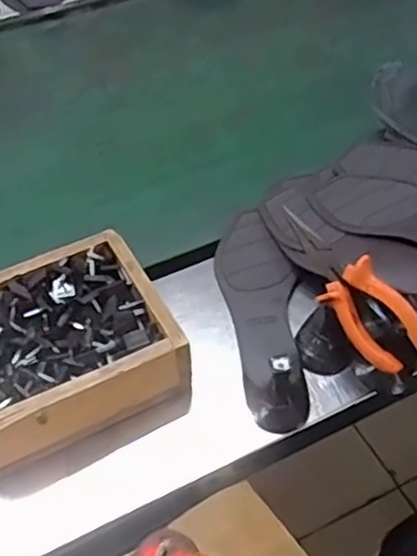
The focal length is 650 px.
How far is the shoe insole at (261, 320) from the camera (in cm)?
57.3
